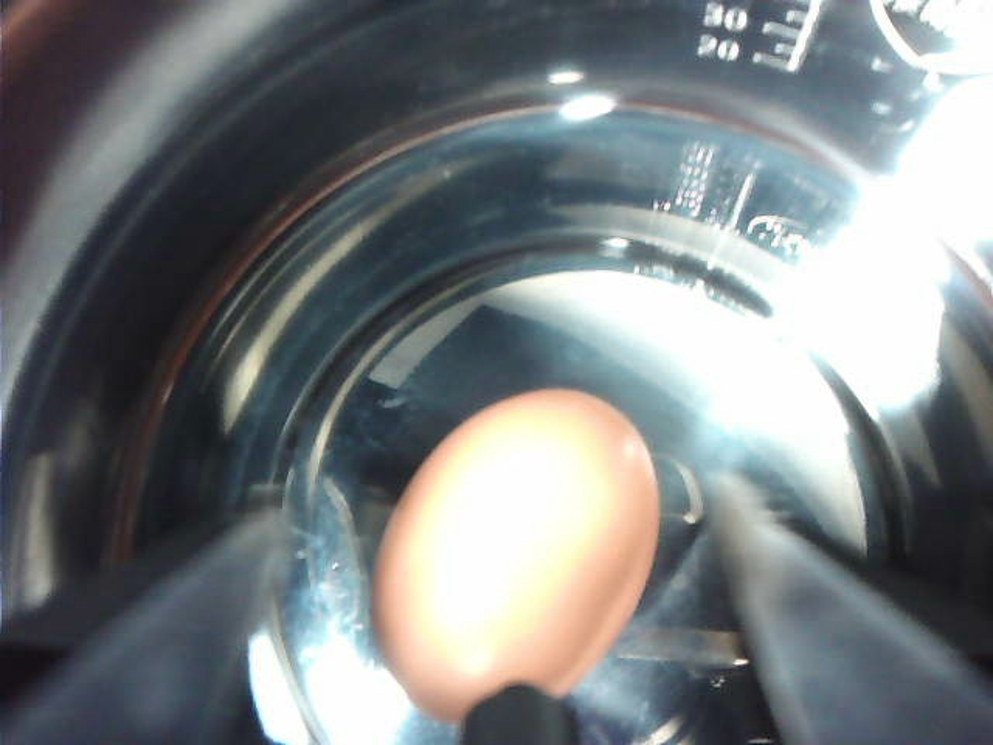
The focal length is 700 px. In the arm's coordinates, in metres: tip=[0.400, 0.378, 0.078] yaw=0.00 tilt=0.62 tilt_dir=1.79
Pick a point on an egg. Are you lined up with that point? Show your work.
Egg: at (520, 550)
Spot straight below the gripper: (508, 505)
Gap right in the image ≈ 0.007 m
Gap up in the image ≈ -0.007 m
Image right, in the arm's axes = (cos(yaw), sin(yaw)) = (cos(0.00), sin(0.00)) = (1.000, 0.000)
Image up, in the arm's axes = (-sin(yaw), cos(yaw)) = (0.000, 1.000)
Move = gap right × image right + gap up × image up = 0.007 × (1.000, 0.000) + (-0.007) × (0.000, 1.000) = (0.007, -0.007) m
Goal = tip + move = (0.400, 0.378) + (0.007, -0.007) = (0.407, 0.371) m
Distance to move = √(0.007² + (-0.007)²) = 0.010 m
Lined up (within 0.02 m)? 0.010 < 0.02, so yes
